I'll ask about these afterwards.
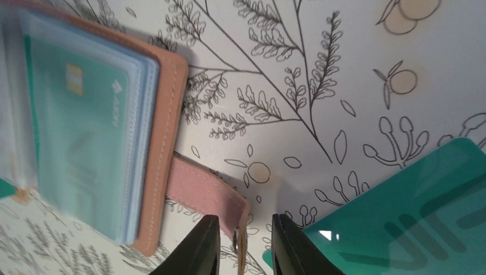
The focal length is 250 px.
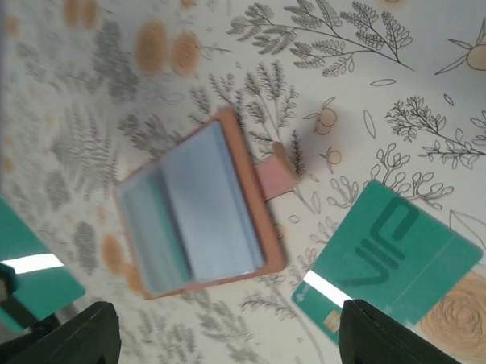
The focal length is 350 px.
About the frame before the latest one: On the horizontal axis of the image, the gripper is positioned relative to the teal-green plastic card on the right.
